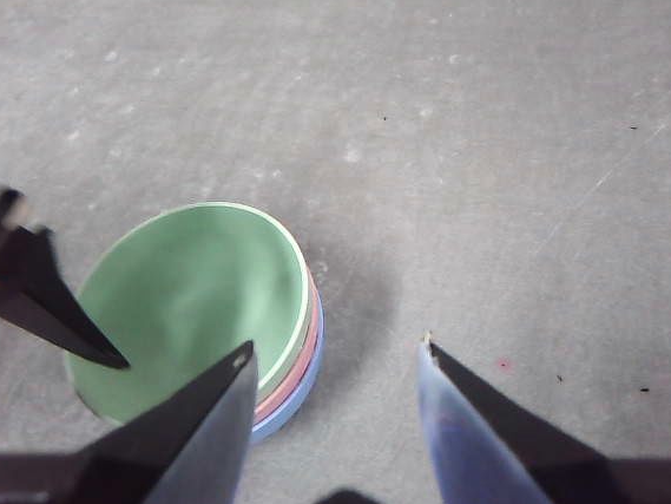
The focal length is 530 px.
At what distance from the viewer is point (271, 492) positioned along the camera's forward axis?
34.9 centimetres

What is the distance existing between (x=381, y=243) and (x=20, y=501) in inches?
15.71

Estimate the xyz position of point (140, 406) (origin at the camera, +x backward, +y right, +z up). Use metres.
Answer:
(-0.323, -0.117, -0.093)

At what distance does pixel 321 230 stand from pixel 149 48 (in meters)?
0.371

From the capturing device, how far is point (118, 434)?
3.33 inches

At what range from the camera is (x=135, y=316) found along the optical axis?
0.349 metres

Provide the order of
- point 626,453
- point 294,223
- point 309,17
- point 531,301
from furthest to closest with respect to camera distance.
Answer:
point 309,17 > point 294,223 > point 531,301 > point 626,453

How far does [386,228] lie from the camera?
45.2 centimetres

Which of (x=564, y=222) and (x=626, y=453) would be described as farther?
(x=564, y=222)

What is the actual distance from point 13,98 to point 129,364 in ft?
1.548

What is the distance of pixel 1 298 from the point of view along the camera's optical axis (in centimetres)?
26.7

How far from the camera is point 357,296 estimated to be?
419 millimetres

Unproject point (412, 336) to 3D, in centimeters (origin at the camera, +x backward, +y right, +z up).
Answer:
(-39.3, 5.7, -6.3)

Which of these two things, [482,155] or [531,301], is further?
[482,155]

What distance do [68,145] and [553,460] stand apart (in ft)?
1.990

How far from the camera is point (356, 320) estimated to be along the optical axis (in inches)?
16.04

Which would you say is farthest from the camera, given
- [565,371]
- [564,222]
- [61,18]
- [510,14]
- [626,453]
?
[61,18]

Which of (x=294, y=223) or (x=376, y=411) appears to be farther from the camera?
(x=294, y=223)

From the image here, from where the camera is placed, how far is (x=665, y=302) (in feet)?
1.235

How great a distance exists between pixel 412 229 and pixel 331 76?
0.226 metres

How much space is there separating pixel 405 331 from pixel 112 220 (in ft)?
0.974

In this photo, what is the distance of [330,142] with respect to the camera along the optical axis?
0.520 m

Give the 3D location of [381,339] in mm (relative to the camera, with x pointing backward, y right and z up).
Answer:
(-396, 34, -65)
